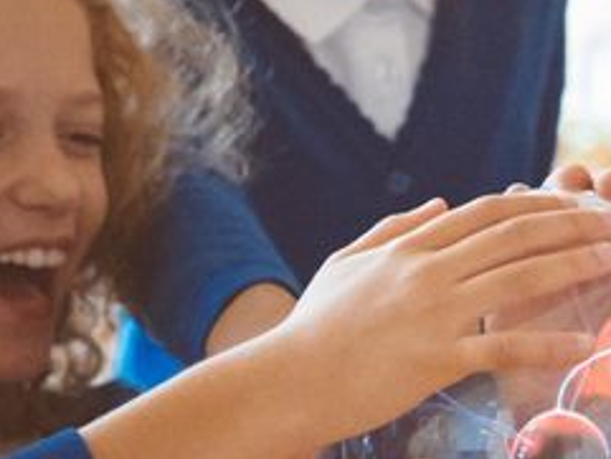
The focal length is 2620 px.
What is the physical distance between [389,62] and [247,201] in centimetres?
11

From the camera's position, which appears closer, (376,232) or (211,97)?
(376,232)

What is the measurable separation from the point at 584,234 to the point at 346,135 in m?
0.51

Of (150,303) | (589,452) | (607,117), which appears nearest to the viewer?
(589,452)

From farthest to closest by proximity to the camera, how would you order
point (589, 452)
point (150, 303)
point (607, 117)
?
point (607, 117) → point (150, 303) → point (589, 452)

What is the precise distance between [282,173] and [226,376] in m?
0.52

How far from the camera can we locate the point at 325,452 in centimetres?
90

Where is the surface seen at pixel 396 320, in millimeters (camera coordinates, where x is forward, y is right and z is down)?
(867, 30, 30)

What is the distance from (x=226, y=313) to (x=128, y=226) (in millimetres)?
135

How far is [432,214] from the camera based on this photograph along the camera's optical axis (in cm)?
94

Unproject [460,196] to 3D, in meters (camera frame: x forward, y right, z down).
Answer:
(1.41, 0.08, -0.02)

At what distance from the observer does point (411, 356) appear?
862mm

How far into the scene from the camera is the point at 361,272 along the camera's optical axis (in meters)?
0.90

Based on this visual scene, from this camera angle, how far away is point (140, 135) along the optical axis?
1.36m

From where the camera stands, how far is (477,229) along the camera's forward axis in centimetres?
90

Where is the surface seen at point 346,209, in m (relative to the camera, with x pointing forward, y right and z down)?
(1.39, 0.02, -0.01)

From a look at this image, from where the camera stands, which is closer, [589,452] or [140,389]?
[589,452]

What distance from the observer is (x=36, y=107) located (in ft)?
4.17

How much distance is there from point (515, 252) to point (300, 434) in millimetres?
94

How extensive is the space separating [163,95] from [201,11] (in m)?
0.06

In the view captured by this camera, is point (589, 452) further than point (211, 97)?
No

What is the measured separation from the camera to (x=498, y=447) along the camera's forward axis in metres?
0.87

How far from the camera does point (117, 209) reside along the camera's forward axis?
1360mm
